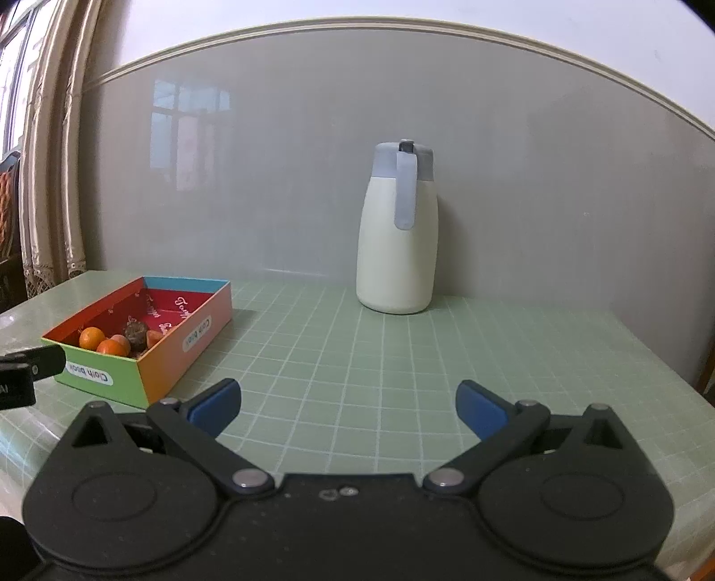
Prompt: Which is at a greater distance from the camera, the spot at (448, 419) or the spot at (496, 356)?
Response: the spot at (496, 356)

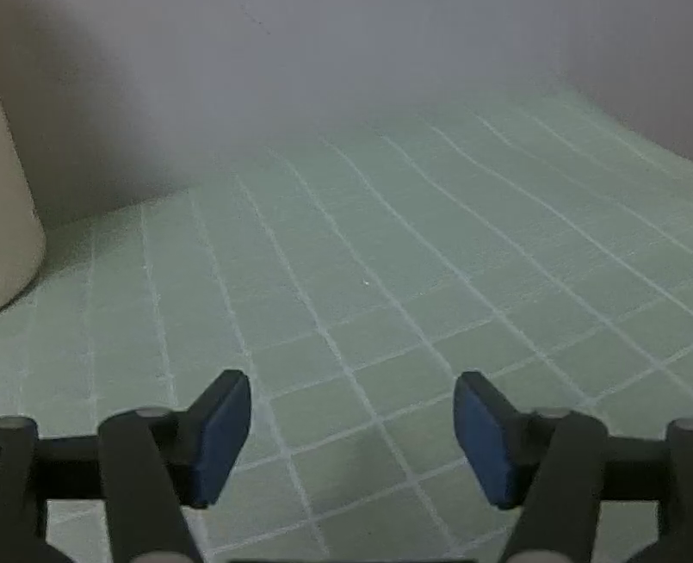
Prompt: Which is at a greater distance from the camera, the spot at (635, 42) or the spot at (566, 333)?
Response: the spot at (635, 42)

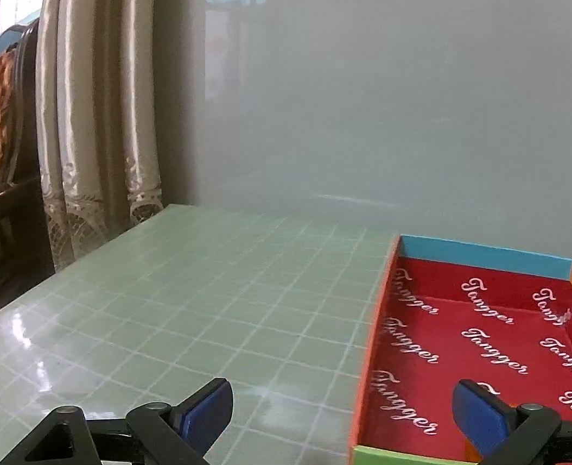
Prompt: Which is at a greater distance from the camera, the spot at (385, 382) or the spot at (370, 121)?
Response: the spot at (370, 121)

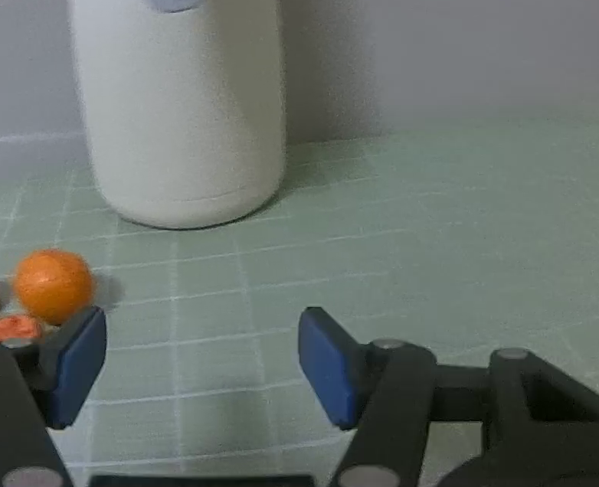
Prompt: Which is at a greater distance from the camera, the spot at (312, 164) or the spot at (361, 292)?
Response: the spot at (312, 164)

